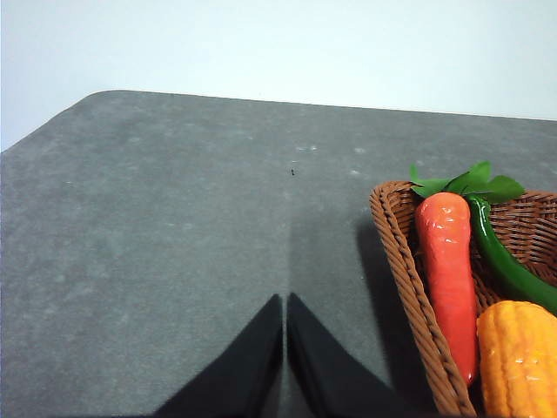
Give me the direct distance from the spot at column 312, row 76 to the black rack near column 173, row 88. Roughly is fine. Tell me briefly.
This photo doesn't show any black rack.
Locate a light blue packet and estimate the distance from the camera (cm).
I can't see the light blue packet here.
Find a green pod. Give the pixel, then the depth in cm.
column 509, row 266, 30 centimeters
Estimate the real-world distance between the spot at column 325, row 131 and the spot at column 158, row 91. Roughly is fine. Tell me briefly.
About 32 centimeters.
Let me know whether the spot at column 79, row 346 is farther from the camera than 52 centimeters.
No
